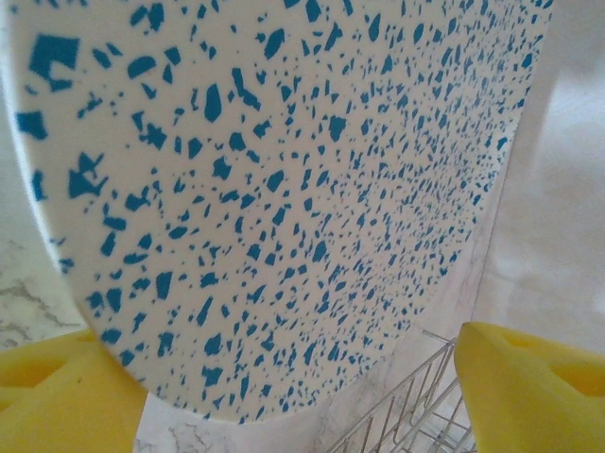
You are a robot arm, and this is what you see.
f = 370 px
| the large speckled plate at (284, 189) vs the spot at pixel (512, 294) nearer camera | the large speckled plate at (284, 189) |
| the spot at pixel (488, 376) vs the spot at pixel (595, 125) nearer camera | the spot at pixel (488, 376) |
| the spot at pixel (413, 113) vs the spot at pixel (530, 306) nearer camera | the spot at pixel (413, 113) |
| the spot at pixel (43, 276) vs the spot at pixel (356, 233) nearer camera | the spot at pixel (43, 276) |
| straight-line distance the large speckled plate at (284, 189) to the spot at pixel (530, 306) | 43.2 centimetres |
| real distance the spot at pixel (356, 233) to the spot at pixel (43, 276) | 10.5 centimetres |
